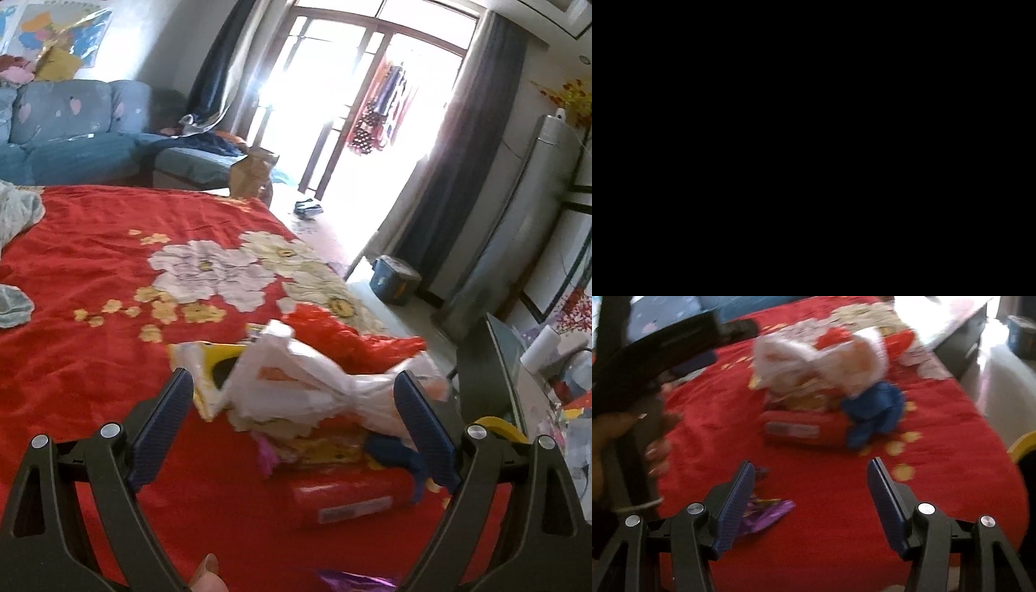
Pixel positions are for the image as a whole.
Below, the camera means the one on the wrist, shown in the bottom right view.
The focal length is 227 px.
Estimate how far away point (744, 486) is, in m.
0.100
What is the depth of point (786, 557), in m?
0.148
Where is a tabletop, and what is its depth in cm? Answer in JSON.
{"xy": [947, 313], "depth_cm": 78.7}
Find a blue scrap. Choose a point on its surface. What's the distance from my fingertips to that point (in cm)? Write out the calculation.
Where the fingertips would meet: at (810, 473), depth ≈ 12.9 cm
Blue scrap: at (872, 412), depth ≈ 21.1 cm
Forward = object depth − fingertip depth = 21.1 − 12.9 = 8.2 cm
Right of the fingertips ≈ 6.0 cm
Down from the fingertips ≈ -3.5 cm
Straight-line distance = √(forward² + right² + down²) = √(8.2² + 6.0² + (-3.5)²) = 10.7 cm
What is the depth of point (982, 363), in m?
1.132
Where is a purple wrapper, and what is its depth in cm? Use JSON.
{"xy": [764, 513], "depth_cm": 16.9}
